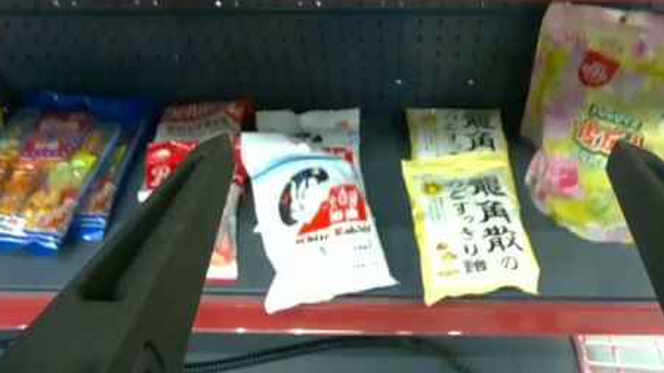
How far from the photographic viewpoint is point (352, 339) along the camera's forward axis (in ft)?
2.70

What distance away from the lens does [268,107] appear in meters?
0.66

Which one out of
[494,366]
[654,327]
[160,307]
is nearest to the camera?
[160,307]

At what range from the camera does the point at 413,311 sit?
480mm

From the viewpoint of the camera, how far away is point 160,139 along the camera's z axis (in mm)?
620

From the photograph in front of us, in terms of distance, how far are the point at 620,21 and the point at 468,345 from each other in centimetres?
55.2

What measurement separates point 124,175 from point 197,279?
0.54 m

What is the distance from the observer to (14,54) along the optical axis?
2.058 feet

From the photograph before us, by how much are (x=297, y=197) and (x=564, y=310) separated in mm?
296

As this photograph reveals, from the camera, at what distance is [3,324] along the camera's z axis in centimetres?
55.6

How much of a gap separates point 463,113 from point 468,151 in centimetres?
6.7

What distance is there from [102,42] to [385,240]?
408 millimetres

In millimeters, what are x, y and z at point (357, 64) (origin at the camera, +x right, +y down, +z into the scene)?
(32, -150, 592)

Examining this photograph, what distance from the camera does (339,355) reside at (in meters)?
0.81

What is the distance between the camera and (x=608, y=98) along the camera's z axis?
434mm

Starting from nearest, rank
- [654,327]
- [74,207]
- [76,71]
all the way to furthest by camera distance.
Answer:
[654,327] < [74,207] < [76,71]

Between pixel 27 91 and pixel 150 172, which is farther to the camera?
pixel 27 91

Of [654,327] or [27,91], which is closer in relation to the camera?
[654,327]

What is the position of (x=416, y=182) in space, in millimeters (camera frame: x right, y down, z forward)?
(98, -4, 550)

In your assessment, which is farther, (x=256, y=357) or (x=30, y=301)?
(x=256, y=357)

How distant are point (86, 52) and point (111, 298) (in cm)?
61.6

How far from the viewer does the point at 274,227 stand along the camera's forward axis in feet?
1.69

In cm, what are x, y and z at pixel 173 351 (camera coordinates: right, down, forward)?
(-2.9, 3.1, 9.5)
